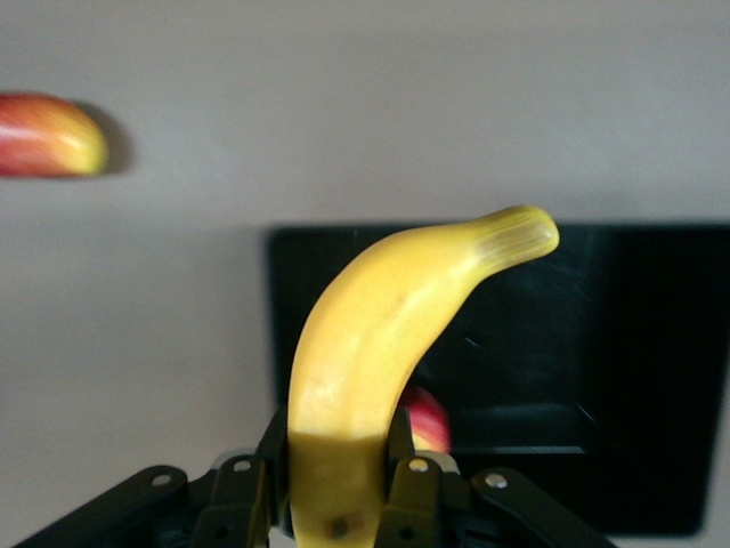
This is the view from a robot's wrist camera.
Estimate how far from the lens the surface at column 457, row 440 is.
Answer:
16.8 inches
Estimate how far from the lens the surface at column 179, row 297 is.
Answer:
15.9 inches
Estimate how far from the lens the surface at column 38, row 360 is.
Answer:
16.5 inches
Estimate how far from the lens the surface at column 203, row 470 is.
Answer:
17.4 inches
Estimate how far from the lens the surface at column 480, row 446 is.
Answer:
16.8 inches
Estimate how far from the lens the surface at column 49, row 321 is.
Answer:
16.2 inches
